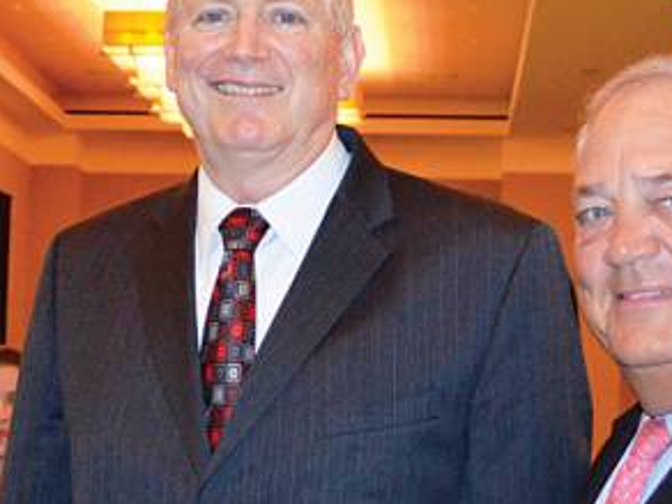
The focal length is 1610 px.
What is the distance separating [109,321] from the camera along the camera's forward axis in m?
2.21

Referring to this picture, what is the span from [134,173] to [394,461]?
41.0 ft

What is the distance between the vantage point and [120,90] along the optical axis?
12.7 meters

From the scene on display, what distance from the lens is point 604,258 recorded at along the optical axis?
6.26 feet

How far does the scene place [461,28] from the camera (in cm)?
1060

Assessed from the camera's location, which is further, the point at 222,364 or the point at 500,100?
the point at 500,100

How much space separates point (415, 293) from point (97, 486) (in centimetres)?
49

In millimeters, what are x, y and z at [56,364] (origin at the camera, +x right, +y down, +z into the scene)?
(-395, 160, 2250)

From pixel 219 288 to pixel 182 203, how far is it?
22cm

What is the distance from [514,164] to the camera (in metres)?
13.9

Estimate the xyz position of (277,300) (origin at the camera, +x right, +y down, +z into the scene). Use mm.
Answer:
(-77, 63, 2107)

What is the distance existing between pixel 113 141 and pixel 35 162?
755mm

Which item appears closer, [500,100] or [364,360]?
[364,360]

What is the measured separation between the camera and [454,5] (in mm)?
9973

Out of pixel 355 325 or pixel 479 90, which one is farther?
pixel 479 90

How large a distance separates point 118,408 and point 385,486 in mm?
383

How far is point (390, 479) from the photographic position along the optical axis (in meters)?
1.98

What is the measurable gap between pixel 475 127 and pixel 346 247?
11.4 metres

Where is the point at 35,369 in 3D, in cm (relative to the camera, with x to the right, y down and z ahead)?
(-43, 17, 226)

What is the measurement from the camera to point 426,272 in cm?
208

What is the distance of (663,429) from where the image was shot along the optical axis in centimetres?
191
